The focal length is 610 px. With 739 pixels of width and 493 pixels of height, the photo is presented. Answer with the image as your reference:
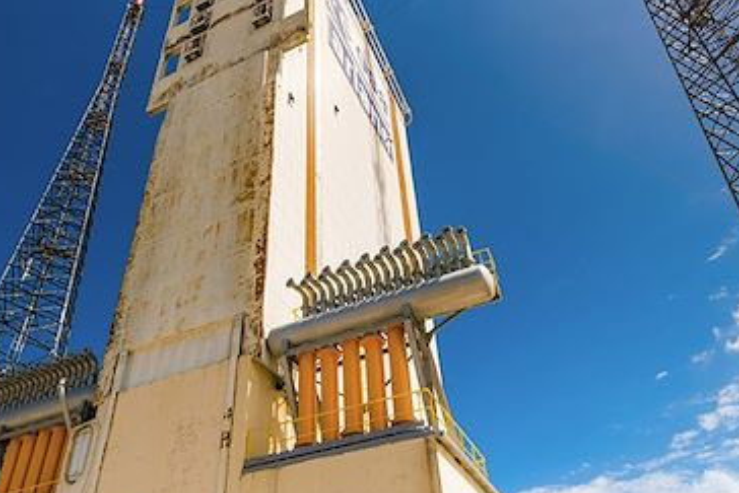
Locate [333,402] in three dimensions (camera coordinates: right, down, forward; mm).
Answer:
(-695, 2970, 11152)

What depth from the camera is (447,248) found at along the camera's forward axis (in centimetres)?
1207

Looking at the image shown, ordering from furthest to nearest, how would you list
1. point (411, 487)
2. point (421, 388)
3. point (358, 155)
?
point (358, 155), point (421, 388), point (411, 487)

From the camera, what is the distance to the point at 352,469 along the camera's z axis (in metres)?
9.38

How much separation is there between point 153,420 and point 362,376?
4.37 meters

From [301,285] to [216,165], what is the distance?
459 cm

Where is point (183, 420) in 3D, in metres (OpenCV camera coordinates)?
(-3.63, 3.43, 11.48)

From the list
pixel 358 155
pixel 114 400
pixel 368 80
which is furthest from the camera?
pixel 368 80

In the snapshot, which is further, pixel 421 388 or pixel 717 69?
pixel 717 69

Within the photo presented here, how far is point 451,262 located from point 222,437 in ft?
17.8

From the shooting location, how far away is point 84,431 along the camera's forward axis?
506 inches

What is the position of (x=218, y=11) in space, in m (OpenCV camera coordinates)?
(-5.06, -7.61, 21.09)

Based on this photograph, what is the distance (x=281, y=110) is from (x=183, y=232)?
13.2 feet

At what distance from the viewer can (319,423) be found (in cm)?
1096

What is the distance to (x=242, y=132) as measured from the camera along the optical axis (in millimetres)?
16220

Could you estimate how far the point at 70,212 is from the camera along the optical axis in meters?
36.5

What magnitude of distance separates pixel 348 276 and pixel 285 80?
7.09m

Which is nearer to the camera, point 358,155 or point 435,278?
point 435,278

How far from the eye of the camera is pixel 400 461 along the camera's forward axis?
9179 mm

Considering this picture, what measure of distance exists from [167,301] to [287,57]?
8.12m

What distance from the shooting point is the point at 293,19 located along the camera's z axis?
18.6 m

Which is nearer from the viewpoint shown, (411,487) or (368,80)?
(411,487)

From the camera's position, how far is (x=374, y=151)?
2168 centimetres
